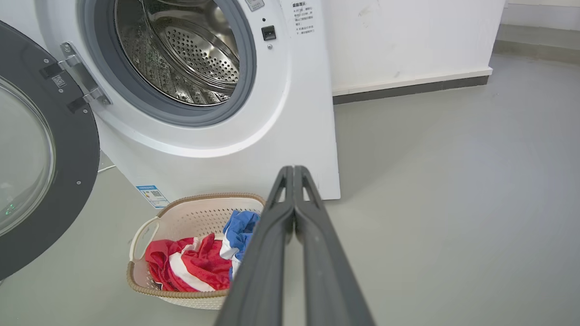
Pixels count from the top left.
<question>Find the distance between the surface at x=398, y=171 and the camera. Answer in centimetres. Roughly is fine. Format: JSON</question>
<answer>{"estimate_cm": 75}</answer>
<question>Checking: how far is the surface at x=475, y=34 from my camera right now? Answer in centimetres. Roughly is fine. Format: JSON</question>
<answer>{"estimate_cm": 87}</answer>
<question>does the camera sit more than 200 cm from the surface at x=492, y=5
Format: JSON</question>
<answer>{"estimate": false}</answer>
